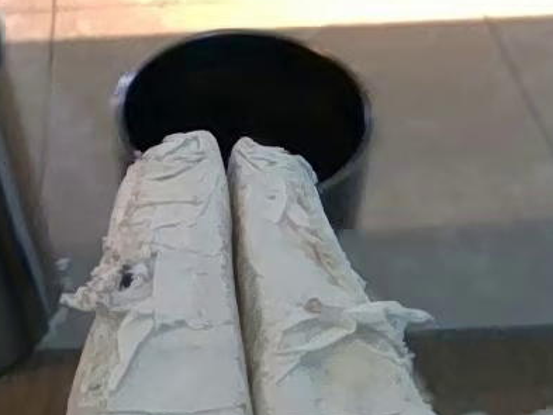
Point column 528, row 391 further away than point column 79, row 199? True or false? false
Which is nearest the camera out of point column 31, row 304 and point column 217, row 23? point column 31, row 304
distance from camera to the steel bin at pixel column 248, row 100? Give it in cm. Number only. 80.4
Find the distance between point column 462, row 27 and the camera. Give it in cm. Number only. 134.7
Estimate depth: point column 26, row 410. Give it in cm. Number only. 85.4
Estimate depth: point column 455, row 335. Give it in cm. Number only. 95.5
Measure how far the steel bin at pixel column 248, row 100 and point column 455, row 335 are from each other. Give it in cm. Number only. 33.8
